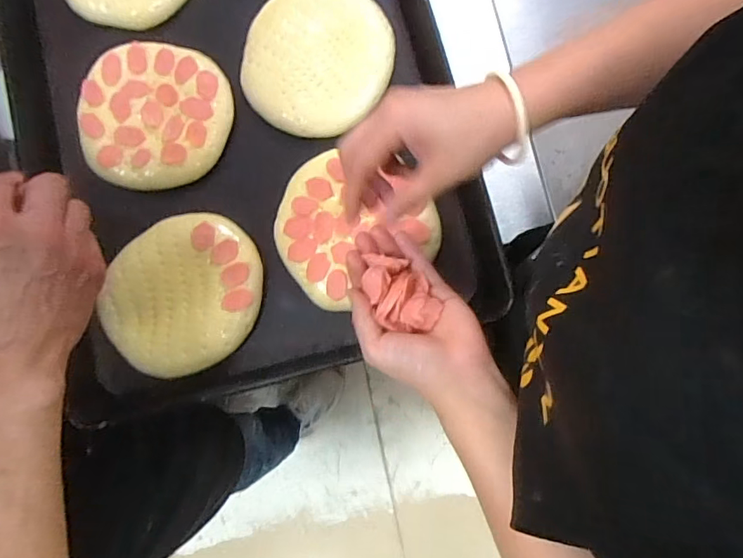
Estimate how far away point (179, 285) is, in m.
0.449
